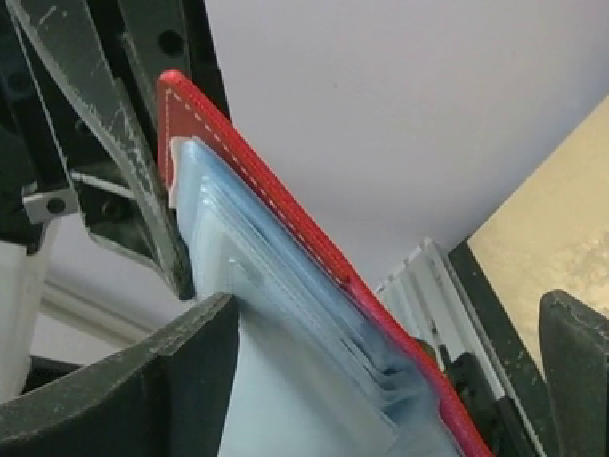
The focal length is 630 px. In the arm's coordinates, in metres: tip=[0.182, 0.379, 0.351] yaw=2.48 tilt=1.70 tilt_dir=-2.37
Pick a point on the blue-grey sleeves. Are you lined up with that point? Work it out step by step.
Blue-grey sleeves: at (272, 262)
Going straight down, the gripper lands at: (389, 305)
Error right in the picture: about 0.000 m
Error up in the picture: about -0.009 m (as if seen from straight overhead; perspective puts the point's pixel above the landing spot)
Picture right, in the arm's axes = (cos(yaw), sin(yaw)) = (cos(2.48), sin(2.48)) = (-0.789, 0.614)
Picture up, in the arm's axes = (-sin(yaw), cos(yaw)) = (-0.614, -0.789)
Move = error right * picture right + error up * picture up = 0.000 * (-0.789, 0.614) + (-0.009) * (-0.614, -0.789) = (0.006, 0.007) m
Target = tip + move = (0.182, 0.379) + (0.006, 0.007) = (0.188, 0.386) m
Distance to move = sqrt(0.006^2 + 0.007^2) = 0.009 m
Lined up (within 0.02 m)? 0.009 < 0.02, so yes
